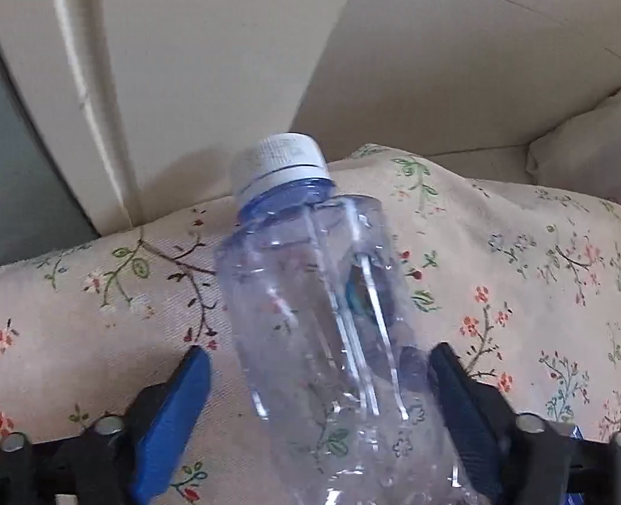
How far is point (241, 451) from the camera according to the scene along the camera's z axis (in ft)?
0.39

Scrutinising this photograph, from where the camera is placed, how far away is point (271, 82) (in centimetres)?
9.7

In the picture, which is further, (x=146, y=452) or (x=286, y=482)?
(x=286, y=482)

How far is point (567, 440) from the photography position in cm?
6.1

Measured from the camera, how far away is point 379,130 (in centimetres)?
40.7

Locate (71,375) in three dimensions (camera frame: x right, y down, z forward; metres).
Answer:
(-0.088, 0.044, 0.107)

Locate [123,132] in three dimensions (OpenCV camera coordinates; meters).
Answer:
(-0.051, -0.033, 0.088)

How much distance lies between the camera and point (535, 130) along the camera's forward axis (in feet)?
1.82

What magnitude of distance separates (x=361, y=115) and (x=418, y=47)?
10.2 cm

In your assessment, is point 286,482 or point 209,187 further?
point 209,187

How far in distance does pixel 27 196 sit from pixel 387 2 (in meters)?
0.25

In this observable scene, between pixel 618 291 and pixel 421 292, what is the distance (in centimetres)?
20.2

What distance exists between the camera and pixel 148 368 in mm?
118

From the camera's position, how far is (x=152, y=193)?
122mm

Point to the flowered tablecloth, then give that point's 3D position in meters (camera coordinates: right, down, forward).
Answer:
[30,341], at (-0.106, 0.033, 0.105)

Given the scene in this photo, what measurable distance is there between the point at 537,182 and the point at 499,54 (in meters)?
0.38

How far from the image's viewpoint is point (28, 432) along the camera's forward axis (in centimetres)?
9.5

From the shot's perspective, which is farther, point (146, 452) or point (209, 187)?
point (209, 187)

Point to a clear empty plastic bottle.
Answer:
[327,341]
